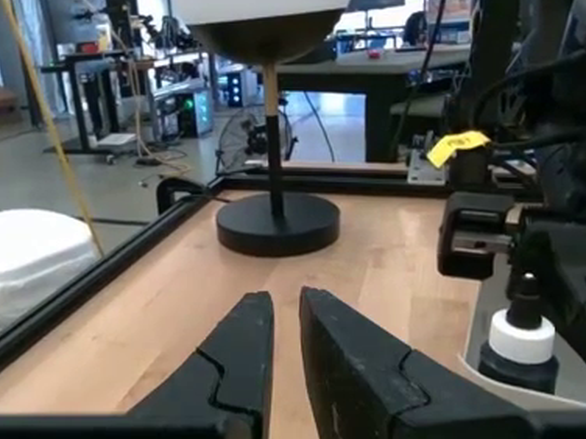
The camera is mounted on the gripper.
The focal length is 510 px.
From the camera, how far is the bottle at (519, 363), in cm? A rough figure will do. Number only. 27
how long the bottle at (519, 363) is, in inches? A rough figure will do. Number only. 2
